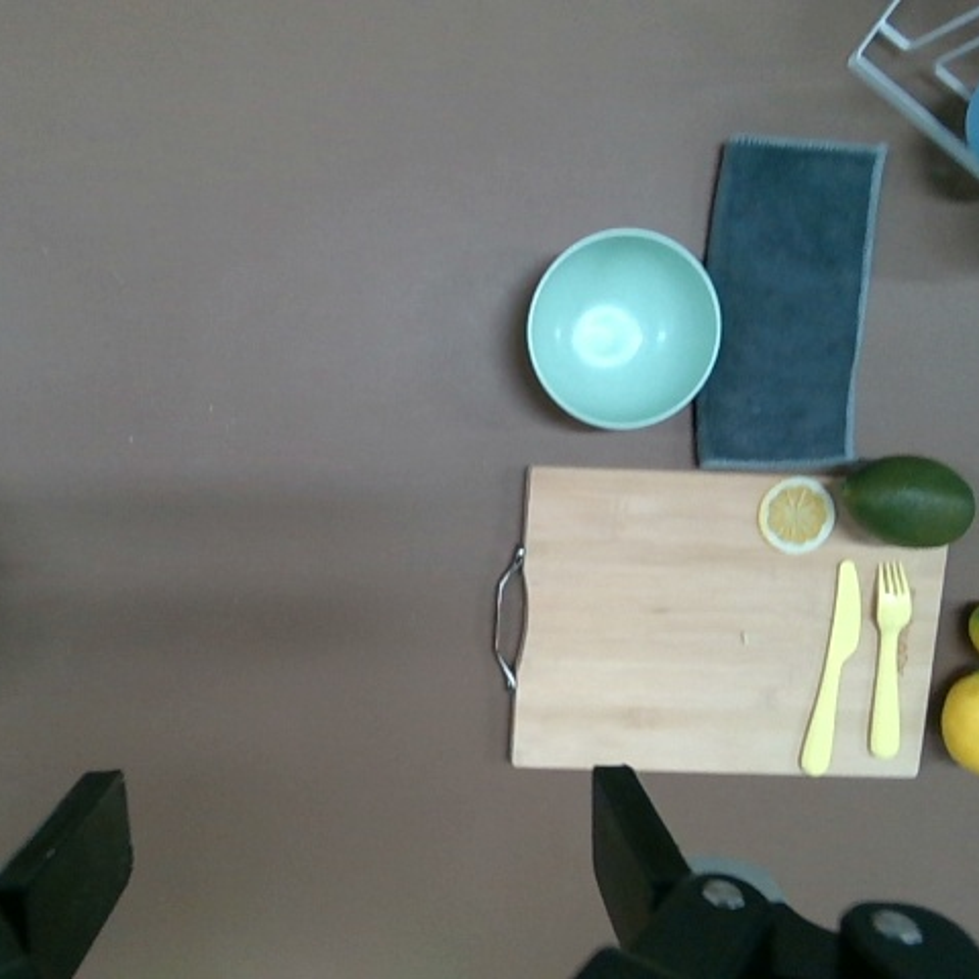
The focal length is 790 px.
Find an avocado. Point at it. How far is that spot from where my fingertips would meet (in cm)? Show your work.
Where the fingertips would meet: at (362, 779), depth ≈ 16.4 cm
Avocado: at (910, 500), depth ≈ 53.8 cm
Forward = object depth - fingertip depth = 53.8 - 16.4 = 37.4 cm
Right of the fingertips ≈ 35.2 cm
Down from the fingertips ≈ -5.4 cm
Distance = √(forward² + right² + down²) = √(37.4² + 35.2² + (-5.4)²) = 51.6 cm
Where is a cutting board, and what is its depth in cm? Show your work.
Pixel: (676, 633)
Edge pixels: (528, 617), (935, 628)
Size in pixels = √((935 - 528)² + (628 - 617)²) = 407 px
Physical size ≈ 32.1 cm
Depth = focal length · physical size / size in pixels = 790 · 32.1 / 407 = 62.3 cm
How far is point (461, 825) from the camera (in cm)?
63.0
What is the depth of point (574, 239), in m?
0.58
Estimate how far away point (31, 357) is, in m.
0.58
